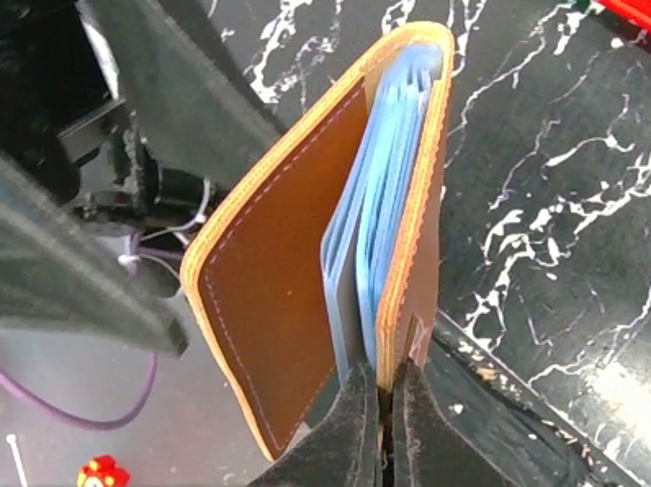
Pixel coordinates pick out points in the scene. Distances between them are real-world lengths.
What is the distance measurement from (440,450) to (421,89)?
0.08 meters

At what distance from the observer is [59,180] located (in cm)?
20.8

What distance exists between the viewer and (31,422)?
26.98 inches

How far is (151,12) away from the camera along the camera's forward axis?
0.18 meters

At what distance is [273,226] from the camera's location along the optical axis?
128 millimetres

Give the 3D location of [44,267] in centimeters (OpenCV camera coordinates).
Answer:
(-6.4, 0.6, 15.4)

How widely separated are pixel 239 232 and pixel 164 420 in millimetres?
496

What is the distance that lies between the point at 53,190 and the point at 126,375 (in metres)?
0.43

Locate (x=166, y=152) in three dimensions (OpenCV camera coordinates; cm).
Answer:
(-5.1, -2.9, 21.9)

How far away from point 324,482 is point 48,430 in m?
0.67

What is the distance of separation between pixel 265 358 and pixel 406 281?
47 millimetres

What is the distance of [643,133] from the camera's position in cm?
35.6

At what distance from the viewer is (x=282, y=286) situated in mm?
140

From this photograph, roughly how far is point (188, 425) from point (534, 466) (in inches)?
11.88

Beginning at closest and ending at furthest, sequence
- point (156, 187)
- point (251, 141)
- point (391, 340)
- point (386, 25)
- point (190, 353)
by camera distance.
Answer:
point (391, 340) → point (251, 141) → point (386, 25) → point (156, 187) → point (190, 353)

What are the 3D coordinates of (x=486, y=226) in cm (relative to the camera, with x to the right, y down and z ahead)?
(10.4, -1.1, 40.8)

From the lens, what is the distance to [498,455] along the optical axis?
396 millimetres

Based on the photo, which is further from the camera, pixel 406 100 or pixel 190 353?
pixel 190 353

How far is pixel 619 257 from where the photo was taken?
1.176 ft

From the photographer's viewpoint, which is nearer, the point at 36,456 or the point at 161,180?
the point at 161,180

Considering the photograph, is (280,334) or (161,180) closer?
(280,334)

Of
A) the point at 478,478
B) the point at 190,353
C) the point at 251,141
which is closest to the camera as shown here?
the point at 478,478

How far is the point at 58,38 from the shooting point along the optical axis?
0.20 m
